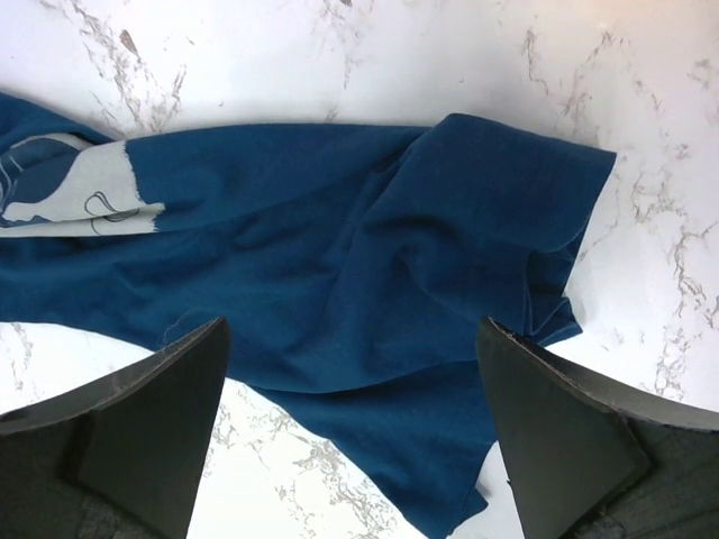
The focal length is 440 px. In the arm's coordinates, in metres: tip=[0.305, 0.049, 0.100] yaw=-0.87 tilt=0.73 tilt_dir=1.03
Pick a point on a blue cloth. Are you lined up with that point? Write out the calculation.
Blue cloth: at (353, 249)
Where the gripper would land, going straight down: (387, 294)
Offset right in the image ≈ -0.017 m
Offset up in the image ≈ 0.021 m
Image right, in the arm's axes = (cos(yaw), sin(yaw)) = (cos(-0.87), sin(-0.87)) = (0.645, -0.764)
Image up, in the arm's axes = (-sin(yaw), cos(yaw)) = (0.764, 0.645)
Move = offset right × image right + offset up × image up = -0.017 × (0.645, -0.764) + 0.021 × (0.764, 0.645) = (0.005, 0.027) m
Target = tip + move = (0.305, 0.049) + (0.005, 0.027) = (0.310, 0.076) m
Length of the move = √(0.005² + 0.027²) = 0.027 m
Lined up (within 0.02 m)? 0.027 ≥ 0.02, so no
